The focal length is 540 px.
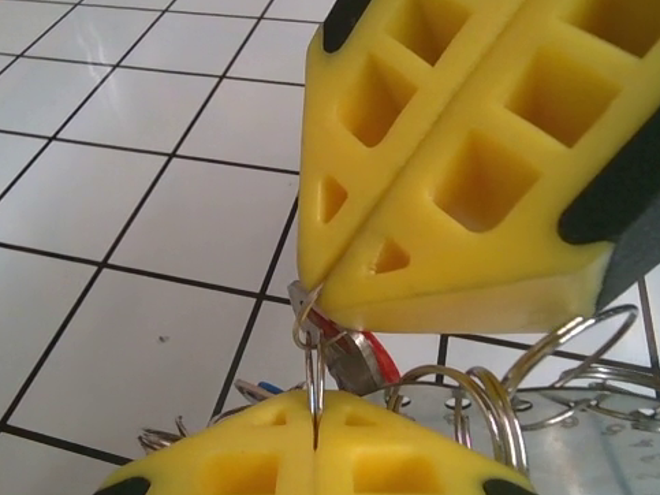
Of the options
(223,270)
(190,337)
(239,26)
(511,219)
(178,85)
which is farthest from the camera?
(239,26)

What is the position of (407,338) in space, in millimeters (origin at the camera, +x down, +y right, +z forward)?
(46, 40, 281)

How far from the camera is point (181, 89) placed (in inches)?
16.92

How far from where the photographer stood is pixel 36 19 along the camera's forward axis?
516 millimetres

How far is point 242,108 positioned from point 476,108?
0.367 meters

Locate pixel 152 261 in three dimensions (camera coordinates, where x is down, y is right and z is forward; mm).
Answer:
(8, -105, 317)

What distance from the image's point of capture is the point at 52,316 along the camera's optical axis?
0.294 metres

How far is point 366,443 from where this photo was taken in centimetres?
7.4

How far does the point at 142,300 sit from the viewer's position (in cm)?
30.0

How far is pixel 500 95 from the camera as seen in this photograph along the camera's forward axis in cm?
6.4

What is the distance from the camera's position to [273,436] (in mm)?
76

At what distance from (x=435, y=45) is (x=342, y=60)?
0.014m

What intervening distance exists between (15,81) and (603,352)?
48.1 centimetres

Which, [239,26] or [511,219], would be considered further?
[239,26]

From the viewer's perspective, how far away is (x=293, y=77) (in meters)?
0.436

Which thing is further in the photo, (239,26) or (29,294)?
(239,26)

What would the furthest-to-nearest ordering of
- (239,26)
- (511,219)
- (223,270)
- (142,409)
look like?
(239,26)
(223,270)
(142,409)
(511,219)

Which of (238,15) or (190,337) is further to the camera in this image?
(238,15)

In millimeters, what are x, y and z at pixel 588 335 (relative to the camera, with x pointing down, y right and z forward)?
(44, 131, 280)

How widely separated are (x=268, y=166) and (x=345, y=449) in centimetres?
31.0

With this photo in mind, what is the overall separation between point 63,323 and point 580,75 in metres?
0.296

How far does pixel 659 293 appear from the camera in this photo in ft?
0.968

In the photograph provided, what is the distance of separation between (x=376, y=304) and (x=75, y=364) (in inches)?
9.87
